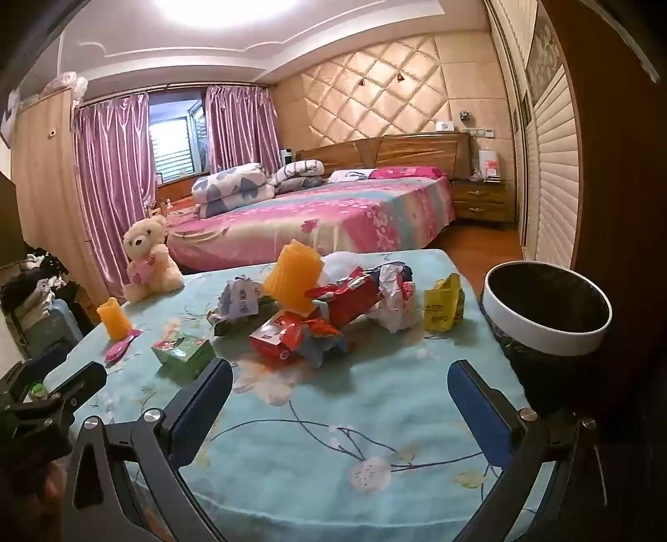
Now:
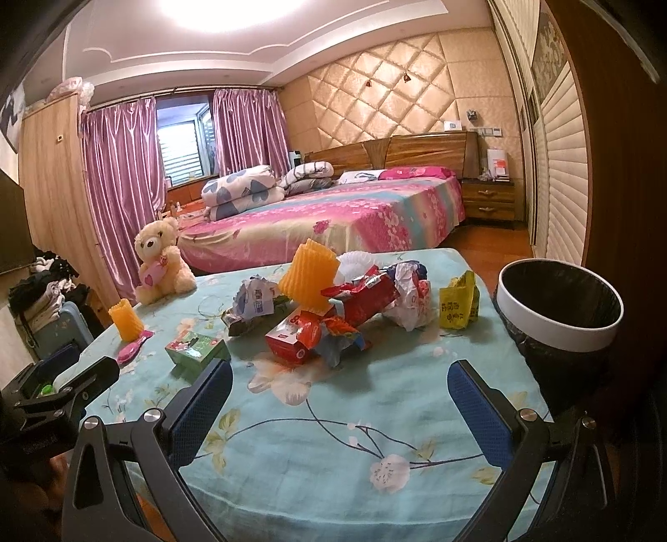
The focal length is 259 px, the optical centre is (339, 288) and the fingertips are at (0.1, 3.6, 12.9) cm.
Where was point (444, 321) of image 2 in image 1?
[428, 323]
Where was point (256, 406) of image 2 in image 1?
[240, 406]
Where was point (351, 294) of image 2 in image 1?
[334, 296]
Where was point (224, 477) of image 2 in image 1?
[207, 477]
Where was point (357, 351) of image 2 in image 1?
[339, 353]
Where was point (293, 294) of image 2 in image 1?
[277, 295]
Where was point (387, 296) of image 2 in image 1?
[371, 298]
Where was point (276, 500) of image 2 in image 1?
[258, 501]
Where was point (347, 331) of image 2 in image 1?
[329, 333]
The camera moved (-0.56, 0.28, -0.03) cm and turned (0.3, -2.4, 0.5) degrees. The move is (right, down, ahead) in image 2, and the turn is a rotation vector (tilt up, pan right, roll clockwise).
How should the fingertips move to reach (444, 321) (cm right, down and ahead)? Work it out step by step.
Match in image 1: (428, 323)
Lens distortion: small
With the camera's turn undone = (428, 323) rotated by (-0.3, 2.4, -0.5) degrees = (441, 324)
Shift in x = 441 - 444 = -3 px, too small to triangulate
Depth ~ 24.8 cm
Right of the camera ~ 10.8 cm
Down from the camera ~ 3.4 cm
From the fingertips = (right, down, depth) - fingertips = (10.8, 3.4, 24.8) - (0.1, 3.6, 12.9) = (10.7, -0.2, 11.9) cm
If I closed now, would that point be between the fingertips? no
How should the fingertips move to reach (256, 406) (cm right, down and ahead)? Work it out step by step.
Match in image 1: (240, 406)
Lens distortion: too large to triangulate
Depth ~ 20.2 cm
Right of the camera ~ -7.3 cm
Down from the camera ~ 10.4 cm
From the fingertips = (right, down, depth) - fingertips = (-7.3, 10.4, 20.2) - (0.1, 3.6, 12.9) = (-7.4, 6.8, 7.3) cm
If I closed now, would that point be between the fingertips? no
